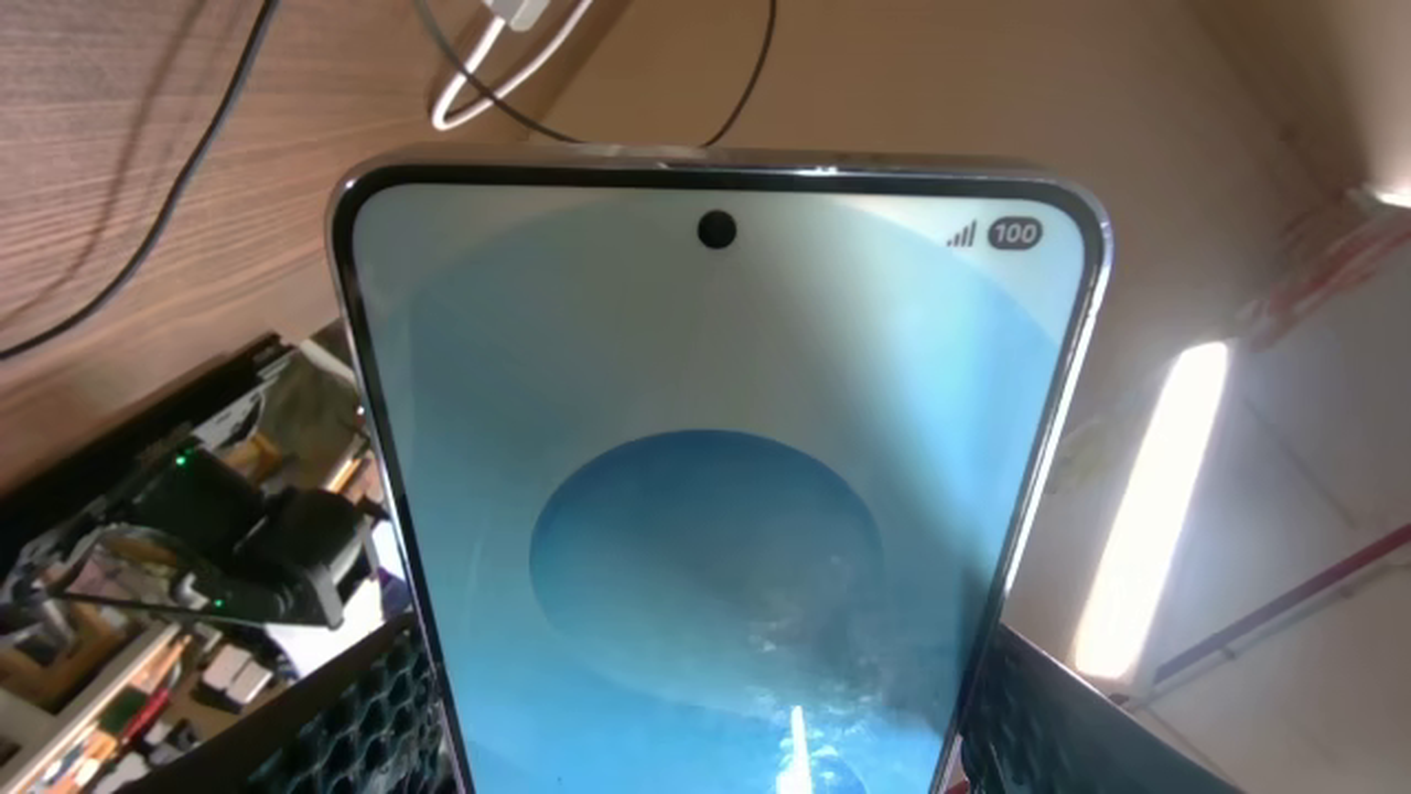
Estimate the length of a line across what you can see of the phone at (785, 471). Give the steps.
Real size ≈ 6.9 cm
Edge pixels: (384, 471), (1043, 471)
Size in the image = 1043 - 384 = 659 px
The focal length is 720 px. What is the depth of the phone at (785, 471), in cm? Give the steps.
Distance from the camera = focal length · real size / size in the image = 720 · 6.9 / 659 = 7.5 cm
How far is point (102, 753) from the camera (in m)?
1.26
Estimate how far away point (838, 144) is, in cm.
80.9
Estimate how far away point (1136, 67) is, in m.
0.74
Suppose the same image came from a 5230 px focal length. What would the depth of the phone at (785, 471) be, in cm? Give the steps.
Distance from the camera = focal length · real size / size in the image = 5230 · 6.9 / 659 = 54.8 cm
